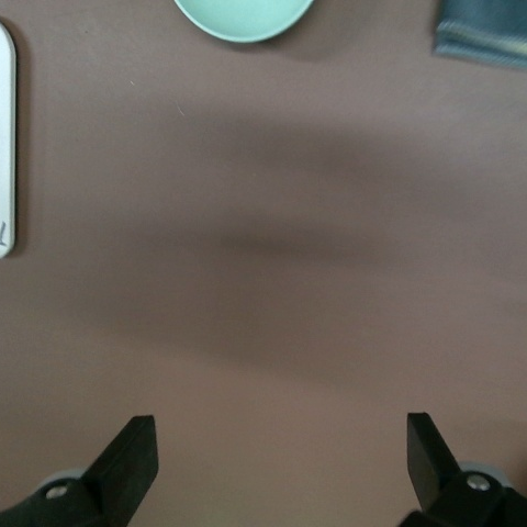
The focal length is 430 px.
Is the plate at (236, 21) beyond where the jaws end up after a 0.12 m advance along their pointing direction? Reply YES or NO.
YES

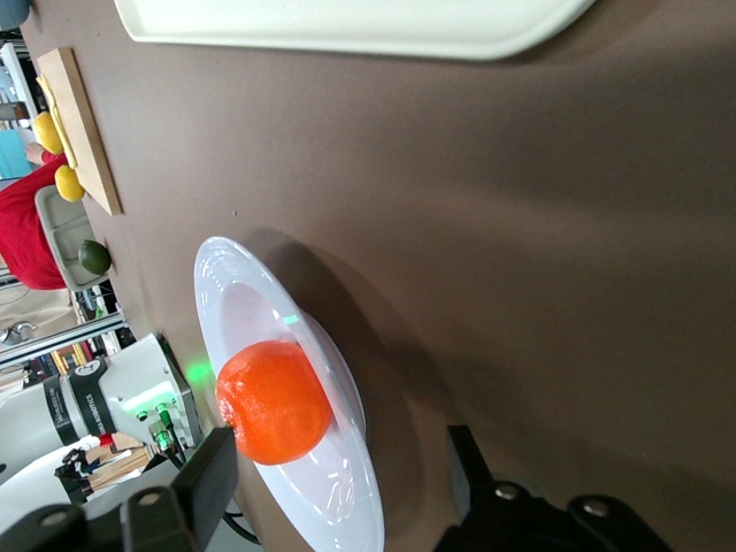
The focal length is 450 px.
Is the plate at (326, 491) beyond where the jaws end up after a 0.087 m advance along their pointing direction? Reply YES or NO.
YES

